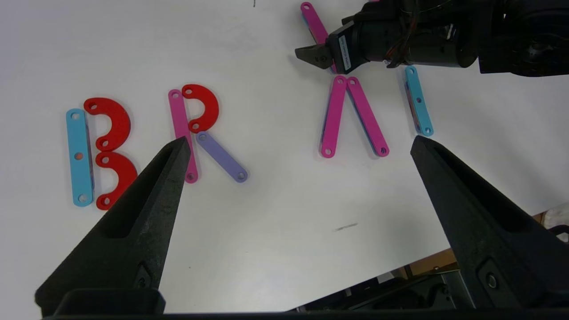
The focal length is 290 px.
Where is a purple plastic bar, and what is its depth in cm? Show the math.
Location: (214, 149)
Edges: (198, 133), (245, 180)
Size in the image = √((245 − 198)² + (180 − 133)²) = 66 px
Real size ≈ 8.8 cm
Distance = focal length × real size / size in the image = 290 × 8.8 / 66 = 38.7 cm
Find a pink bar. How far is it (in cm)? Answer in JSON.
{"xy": [174, 94], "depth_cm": 38.9}
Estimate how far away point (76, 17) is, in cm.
39.0
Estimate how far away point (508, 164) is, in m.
0.471
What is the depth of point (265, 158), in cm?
39.4
